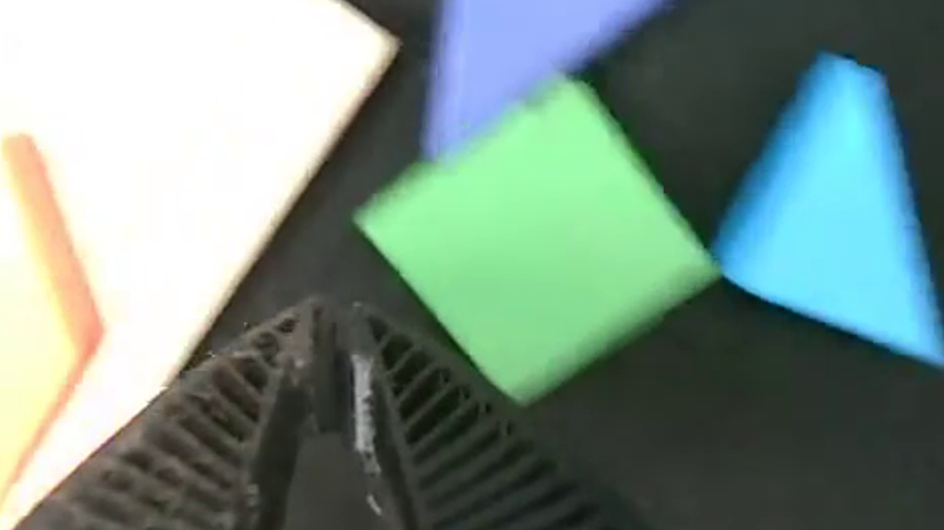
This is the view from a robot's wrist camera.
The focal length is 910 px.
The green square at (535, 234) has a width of 0.038 metres.
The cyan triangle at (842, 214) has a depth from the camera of 0.130 metres.
